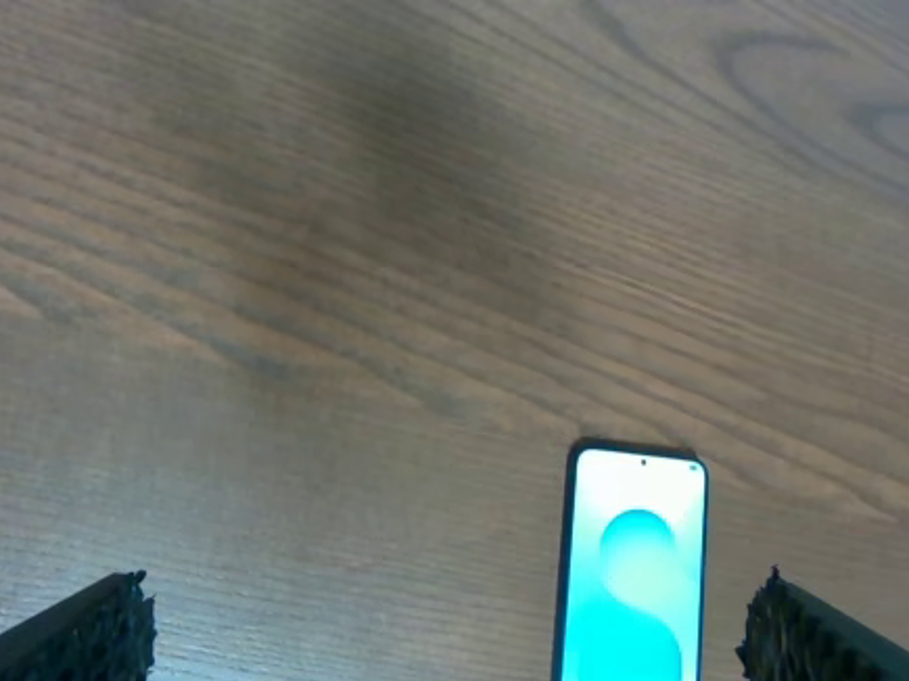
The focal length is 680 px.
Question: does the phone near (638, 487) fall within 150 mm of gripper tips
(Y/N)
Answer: N

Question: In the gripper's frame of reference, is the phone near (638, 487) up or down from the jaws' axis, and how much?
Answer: down 122 mm

